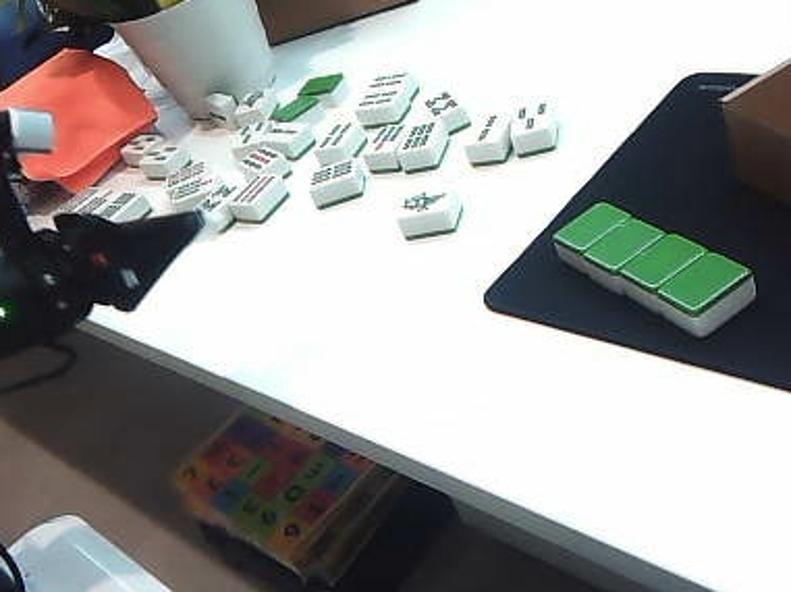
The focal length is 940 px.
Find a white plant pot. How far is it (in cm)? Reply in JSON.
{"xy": [206, 46], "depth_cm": 104.4}
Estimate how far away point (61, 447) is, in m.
2.008
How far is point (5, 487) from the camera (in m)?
1.977
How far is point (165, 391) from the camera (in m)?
2.024
